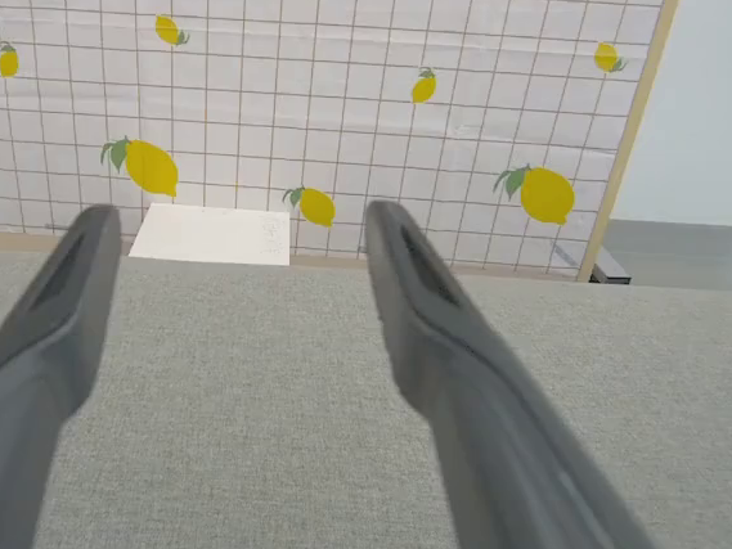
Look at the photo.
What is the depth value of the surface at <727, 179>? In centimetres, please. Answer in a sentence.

Measured from the camera, the surface at <727, 179> is 125.9 cm away.

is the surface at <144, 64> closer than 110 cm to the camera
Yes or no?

yes

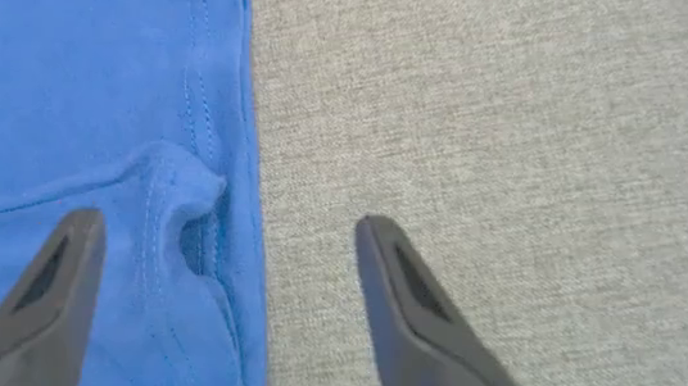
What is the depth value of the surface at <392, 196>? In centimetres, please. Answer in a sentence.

Measured from the camera, the surface at <392, 196> is 17.1 cm away.

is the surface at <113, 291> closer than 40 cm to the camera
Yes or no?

yes

